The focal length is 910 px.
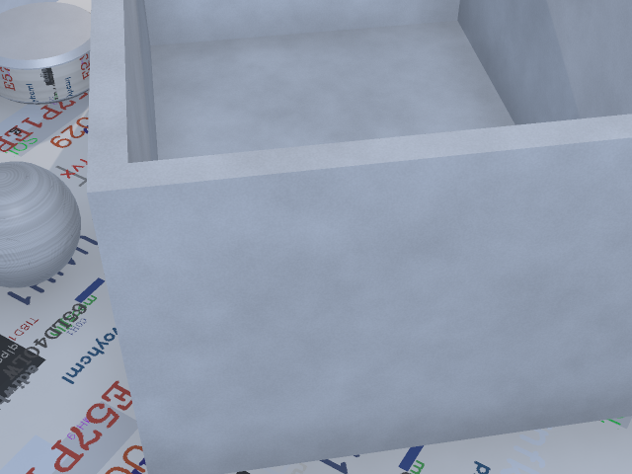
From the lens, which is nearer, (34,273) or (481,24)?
(34,273)

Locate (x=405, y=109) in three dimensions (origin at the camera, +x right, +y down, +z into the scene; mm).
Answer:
(60, -86, 611)

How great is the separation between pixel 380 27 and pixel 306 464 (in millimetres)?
385

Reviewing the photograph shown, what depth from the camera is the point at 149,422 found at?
37.4cm

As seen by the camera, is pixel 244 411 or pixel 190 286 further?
pixel 244 411

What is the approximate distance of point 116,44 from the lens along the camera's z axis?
1.159 feet

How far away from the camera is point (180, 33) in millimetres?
665

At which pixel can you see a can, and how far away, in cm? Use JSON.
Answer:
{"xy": [44, 52], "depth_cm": 60.0}

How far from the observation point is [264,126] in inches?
23.44

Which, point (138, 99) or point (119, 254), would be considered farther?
point (138, 99)

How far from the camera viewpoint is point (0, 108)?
0.614 meters

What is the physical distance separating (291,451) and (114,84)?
0.180m

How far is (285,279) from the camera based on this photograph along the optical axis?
330mm

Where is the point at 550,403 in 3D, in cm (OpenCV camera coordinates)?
(10.7, 7.6, 41.4)

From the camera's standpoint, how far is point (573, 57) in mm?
499

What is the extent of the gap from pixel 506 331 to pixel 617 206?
0.071 metres

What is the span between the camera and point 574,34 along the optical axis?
0.494 metres
